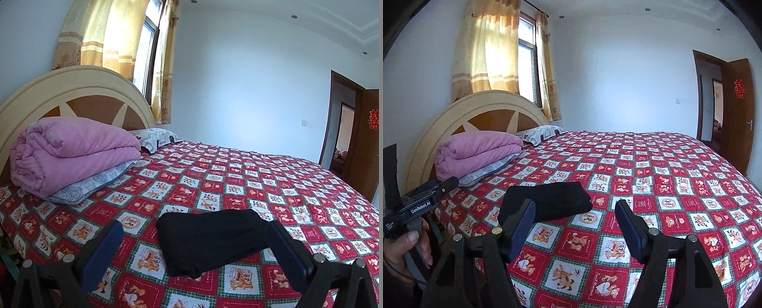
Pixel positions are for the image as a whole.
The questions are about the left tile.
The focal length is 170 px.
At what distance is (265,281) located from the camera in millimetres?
251

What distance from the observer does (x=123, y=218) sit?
410mm

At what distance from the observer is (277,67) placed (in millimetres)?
1992

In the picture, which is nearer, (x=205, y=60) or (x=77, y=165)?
(x=77, y=165)

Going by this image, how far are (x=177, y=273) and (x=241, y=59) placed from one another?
8.136 ft

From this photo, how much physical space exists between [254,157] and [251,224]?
986 mm

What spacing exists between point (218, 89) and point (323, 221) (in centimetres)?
209.3

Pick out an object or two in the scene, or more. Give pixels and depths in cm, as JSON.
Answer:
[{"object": "rolled pink quilt", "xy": [72, 154], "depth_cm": 42.1}, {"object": "folded black pants", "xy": [212, 243], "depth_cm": 34.3}, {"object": "cream headboard", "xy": [66, 92], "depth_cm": 67.4}]

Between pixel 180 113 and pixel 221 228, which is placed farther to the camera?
pixel 180 113

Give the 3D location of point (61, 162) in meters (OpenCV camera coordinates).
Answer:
(-0.361, 0.014, 0.391)

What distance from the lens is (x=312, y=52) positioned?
1780mm

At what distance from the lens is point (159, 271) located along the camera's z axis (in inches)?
10.66

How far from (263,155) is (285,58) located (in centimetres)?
163.7

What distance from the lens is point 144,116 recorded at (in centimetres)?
156.5

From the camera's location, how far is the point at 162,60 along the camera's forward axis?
5.507 feet

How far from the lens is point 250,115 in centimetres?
223.8

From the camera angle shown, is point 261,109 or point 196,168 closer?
point 196,168

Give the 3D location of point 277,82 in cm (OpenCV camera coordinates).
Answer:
(120.2, -103.1, 205.2)
